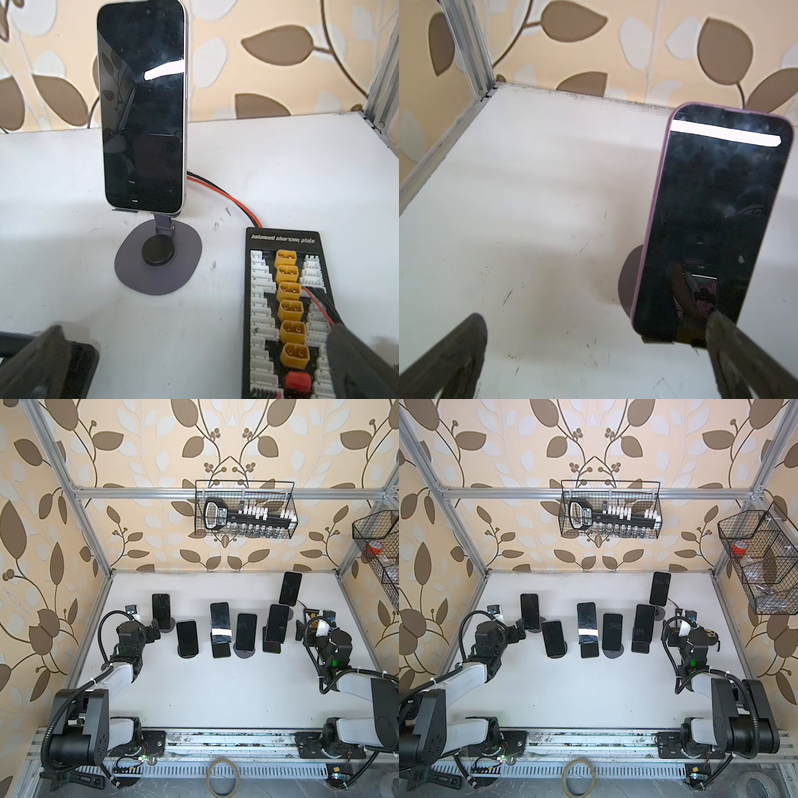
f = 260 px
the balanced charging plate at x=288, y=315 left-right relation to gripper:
right
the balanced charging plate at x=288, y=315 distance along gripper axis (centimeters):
6.9
